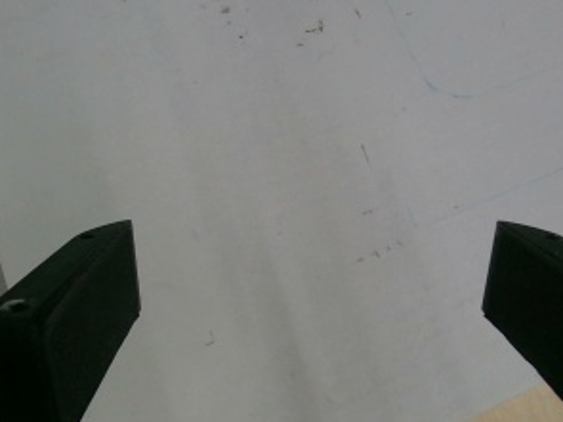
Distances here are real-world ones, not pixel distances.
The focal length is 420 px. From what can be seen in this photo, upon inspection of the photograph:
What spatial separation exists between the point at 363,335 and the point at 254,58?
19.6 centimetres

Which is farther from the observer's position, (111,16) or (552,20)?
(552,20)

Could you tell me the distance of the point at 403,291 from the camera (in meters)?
0.27

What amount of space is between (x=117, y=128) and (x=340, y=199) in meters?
0.15

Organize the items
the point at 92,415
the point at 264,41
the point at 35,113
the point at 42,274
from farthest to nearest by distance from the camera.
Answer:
the point at 264,41
the point at 35,113
the point at 92,415
the point at 42,274

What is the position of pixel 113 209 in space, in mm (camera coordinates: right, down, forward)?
(-104, -1, 254)

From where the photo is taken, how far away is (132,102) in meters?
0.27

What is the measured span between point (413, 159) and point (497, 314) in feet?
0.67

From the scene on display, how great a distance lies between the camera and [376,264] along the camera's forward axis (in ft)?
0.88

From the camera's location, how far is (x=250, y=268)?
10.13 inches

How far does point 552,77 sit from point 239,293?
27.8 cm

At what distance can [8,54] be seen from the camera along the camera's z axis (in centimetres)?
26.4

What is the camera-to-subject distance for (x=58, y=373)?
6.3 centimetres

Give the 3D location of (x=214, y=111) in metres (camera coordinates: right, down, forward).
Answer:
(-0.044, -0.066, 0.274)

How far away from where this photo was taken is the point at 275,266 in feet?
0.85

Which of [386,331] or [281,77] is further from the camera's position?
[281,77]

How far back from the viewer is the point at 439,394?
10.11 inches

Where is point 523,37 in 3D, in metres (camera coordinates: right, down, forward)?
(0.182, -0.131, 0.315)

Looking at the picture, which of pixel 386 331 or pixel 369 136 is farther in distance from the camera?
pixel 369 136

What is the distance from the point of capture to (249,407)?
24.2 cm

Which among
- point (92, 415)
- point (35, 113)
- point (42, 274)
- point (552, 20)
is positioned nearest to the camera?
point (42, 274)

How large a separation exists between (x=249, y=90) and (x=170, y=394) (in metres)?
0.20

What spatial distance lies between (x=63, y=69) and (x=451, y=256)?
0.924ft
